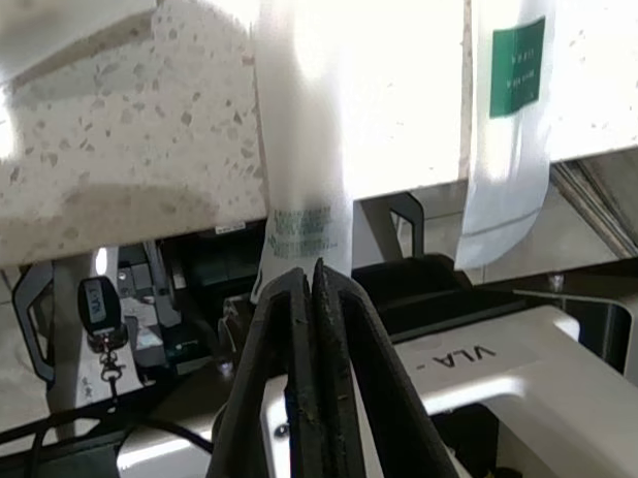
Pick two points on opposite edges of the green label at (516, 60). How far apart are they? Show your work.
True size ≈ 2.8 cm
Endpoints: (515, 113), (518, 26)
Size in the image = √((518 - 515)² + (113 - 26)²) = 87 px
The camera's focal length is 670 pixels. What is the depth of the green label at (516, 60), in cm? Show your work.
Depth = focal length · true size / size in the image = 670 · 2.8 / 87 = 21.6 cm
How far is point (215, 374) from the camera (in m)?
0.381
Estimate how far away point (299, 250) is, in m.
0.227
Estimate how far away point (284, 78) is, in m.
0.208
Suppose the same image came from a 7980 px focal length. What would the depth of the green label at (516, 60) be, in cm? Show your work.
Depth = focal length · true size / size in the image = 7980 · 2.8 / 87 = 256.8 cm
